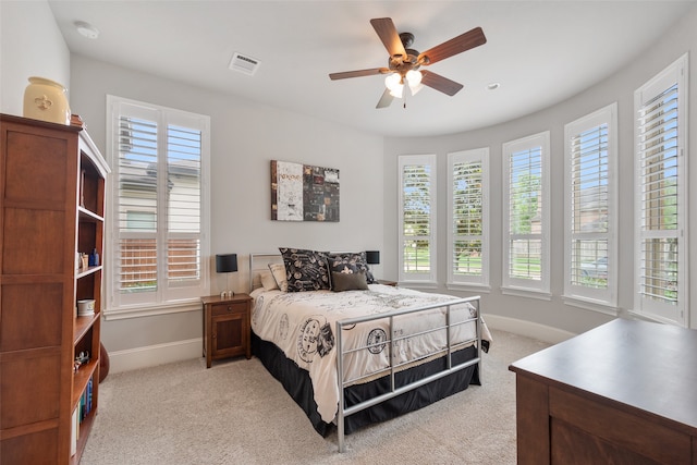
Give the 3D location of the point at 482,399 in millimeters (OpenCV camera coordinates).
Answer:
(1084, 1343, 2506)

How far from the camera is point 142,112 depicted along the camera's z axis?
3133 mm

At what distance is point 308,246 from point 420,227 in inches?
73.6

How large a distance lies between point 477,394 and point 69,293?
9.28ft

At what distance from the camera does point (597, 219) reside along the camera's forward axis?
335 centimetres

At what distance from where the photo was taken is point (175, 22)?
2381 mm

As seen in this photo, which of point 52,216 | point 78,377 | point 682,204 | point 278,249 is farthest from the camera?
point 278,249

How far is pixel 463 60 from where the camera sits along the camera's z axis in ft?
9.35

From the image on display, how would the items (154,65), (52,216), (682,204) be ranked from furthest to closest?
(154,65) → (682,204) → (52,216)

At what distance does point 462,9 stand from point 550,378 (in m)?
2.42

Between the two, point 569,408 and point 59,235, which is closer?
point 569,408

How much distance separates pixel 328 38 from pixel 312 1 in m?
0.40

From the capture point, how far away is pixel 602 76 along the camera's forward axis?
3166 mm

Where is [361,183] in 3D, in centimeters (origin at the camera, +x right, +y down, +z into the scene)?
(19, -74, 471)

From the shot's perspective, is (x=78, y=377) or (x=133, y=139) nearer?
(x=78, y=377)

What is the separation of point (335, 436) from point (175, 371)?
6.05ft

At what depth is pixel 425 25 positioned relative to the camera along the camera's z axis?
2.36 meters

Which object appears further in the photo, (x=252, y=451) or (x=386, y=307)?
(x=386, y=307)

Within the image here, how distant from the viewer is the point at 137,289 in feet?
10.1

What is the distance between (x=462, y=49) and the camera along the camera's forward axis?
2.06m

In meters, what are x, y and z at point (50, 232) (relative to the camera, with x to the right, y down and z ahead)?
(-1.36, 0.00, 1.42)

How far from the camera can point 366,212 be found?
15.6 ft

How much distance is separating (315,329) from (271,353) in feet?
3.20
